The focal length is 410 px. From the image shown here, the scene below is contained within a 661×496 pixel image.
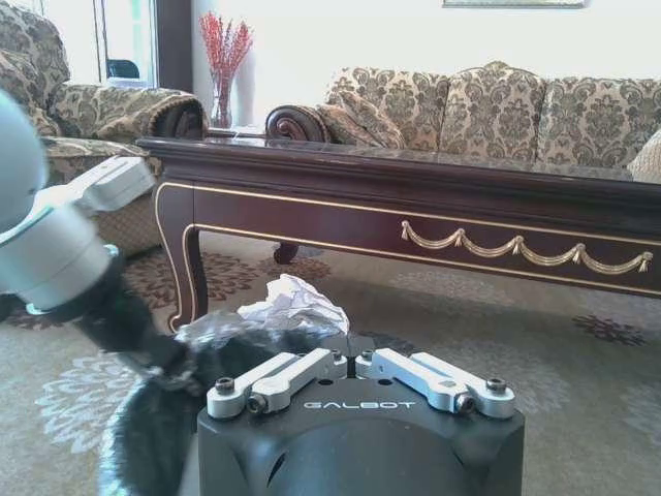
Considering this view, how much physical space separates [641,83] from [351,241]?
7.109ft

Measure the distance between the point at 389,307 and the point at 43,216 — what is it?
1.199 metres

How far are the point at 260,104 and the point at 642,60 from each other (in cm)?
238.4

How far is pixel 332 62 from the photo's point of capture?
2.759m

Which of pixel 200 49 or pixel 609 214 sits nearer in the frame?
pixel 609 214

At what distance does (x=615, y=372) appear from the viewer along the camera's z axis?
3.463 ft

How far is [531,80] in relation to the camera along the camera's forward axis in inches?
88.86

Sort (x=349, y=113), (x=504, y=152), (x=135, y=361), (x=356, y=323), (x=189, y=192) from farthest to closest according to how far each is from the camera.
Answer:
(x=504, y=152) > (x=349, y=113) > (x=356, y=323) > (x=189, y=192) > (x=135, y=361)

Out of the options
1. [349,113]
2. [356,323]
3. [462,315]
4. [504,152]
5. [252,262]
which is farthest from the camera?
[504,152]

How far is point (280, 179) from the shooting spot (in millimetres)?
879

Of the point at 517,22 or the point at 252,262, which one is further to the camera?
the point at 517,22

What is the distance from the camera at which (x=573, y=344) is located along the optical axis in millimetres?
1188

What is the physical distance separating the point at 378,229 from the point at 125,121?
1212 mm

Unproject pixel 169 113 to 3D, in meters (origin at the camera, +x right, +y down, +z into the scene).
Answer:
(-0.616, -0.545, 1.587)

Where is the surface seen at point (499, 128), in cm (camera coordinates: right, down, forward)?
(98.9, -69.8, 229.2)

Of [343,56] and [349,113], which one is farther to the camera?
[343,56]

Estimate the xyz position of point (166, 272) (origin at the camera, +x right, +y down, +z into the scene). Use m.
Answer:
(-0.592, 0.079, 1.499)

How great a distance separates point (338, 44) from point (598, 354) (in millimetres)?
2415

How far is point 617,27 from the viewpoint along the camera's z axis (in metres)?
2.283

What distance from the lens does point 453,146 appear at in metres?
2.364

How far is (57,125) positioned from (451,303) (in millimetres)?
1678

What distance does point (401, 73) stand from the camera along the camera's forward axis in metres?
2.410

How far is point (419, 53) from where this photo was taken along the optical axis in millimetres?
2598
